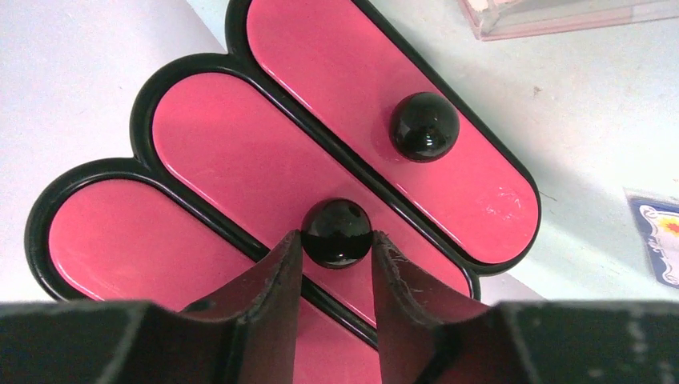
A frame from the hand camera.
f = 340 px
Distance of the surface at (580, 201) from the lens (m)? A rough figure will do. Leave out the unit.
0.18
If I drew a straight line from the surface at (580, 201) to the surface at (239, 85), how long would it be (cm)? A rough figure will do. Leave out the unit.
18
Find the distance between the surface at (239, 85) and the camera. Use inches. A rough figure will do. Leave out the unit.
6
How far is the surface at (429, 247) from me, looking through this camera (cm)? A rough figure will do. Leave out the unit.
17
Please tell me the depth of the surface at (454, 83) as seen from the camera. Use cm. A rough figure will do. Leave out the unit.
17
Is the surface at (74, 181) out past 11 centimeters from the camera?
yes
